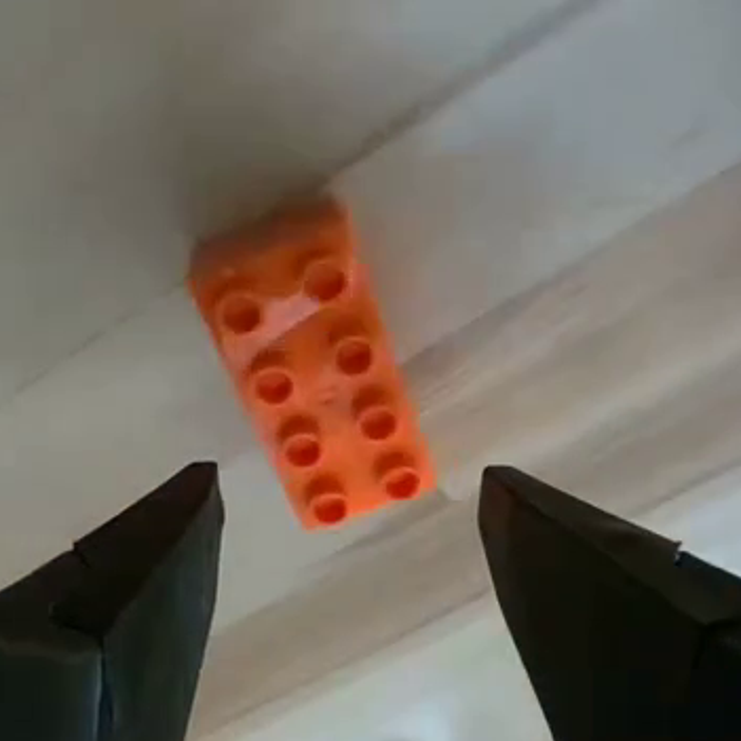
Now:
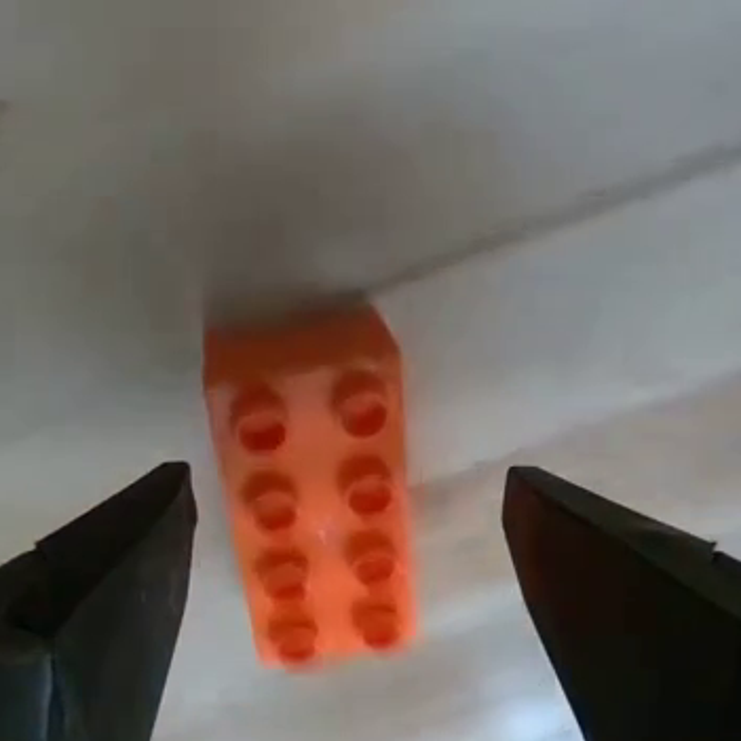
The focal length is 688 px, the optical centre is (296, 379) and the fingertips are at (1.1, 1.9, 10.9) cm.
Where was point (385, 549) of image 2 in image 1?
[382, 404]
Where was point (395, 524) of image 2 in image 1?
[385, 379]
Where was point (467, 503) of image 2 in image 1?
[466, 361]
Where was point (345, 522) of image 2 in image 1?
[341, 386]
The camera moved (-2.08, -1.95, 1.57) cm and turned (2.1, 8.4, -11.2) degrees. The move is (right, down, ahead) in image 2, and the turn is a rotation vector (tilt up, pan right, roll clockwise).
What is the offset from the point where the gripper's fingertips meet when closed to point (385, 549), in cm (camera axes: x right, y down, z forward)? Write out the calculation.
Same point in image 1: (382, 404)
Lens distortion: small
With the camera's turn undone = (382, 404) rotated by (-2.1, -8.4, 11.2) degrees = (272, 435)
Shift in y = 435 - 549 = -114 px
Pixels from centre = 435 - 379 = 56 px
Depth = (focal length × move down - pixels from centre × move ahead) / shift = (688 × (-1.95) - 56 × 1.57) / (-114) = (-1341.6 - 87.92) / (-114) = -1429.52 / (-114) = 12.5 cm
Right of the camera = (x - centre x) × depth / focal length = (385 - 296) × 12.5 / 688 = 1.6 cm
Down from the camera = (y - centre y) × depth / focal length = (549 - 379) × 12.5 / 688 = 3.1 cm
From the fingertips = (right, down, depth) - fingertips = (1.6, 3.1, 12.5) - (1.1, 1.9, 10.9) = (0.5, 1.2, 1.6) cm
Would the fingertips close on that exact spot? maybe
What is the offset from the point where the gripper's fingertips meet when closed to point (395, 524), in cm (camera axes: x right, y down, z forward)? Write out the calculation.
Same point in image 1: (385, 379)
Lens distortion: small
With the camera's turn undone = (385, 379) rotated by (-2.1, -8.4, 11.2) degrees = (280, 411)
Shift in x = 280 - 395 = -115 px
Pixels from centre = 280 - 296 = -16 px
Depth = (focal length × move right - pixels from centre × move ahead) / shift = (688 × (-2.08) - (-16) × 1.57) / (-115) = (-1431.04 - (-25.12)) / (-115) = -1405.92 / (-115) = 12.2 cm
Right of the camera = (x - centre x) × depth / focal length = (395 - 296) × 12.2 / 688 = 1.8 cm
Down from the camera = (y - centre y) × depth / focal length = (524 - 379) × 12.2 / 688 = 2.6 cm
From the fingertips = (right, down, depth) - fingertips = (1.8, 2.6, 12.2) - (1.1, 1.9, 10.9) = (0.7, 0.7, 1.3) cm
Would the fingertips close on that exact spot? maybe
